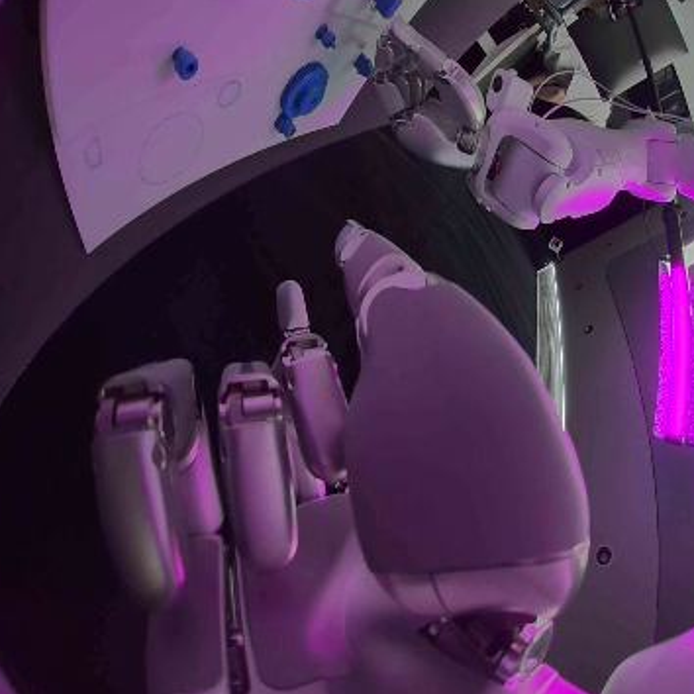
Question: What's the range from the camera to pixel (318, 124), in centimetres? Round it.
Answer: approximately 35 cm

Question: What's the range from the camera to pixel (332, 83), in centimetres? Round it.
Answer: approximately 28 cm

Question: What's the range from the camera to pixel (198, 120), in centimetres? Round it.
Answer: approximately 18 cm

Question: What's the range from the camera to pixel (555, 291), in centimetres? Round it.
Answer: approximately 203 cm

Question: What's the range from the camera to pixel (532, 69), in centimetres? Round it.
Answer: approximately 114 cm

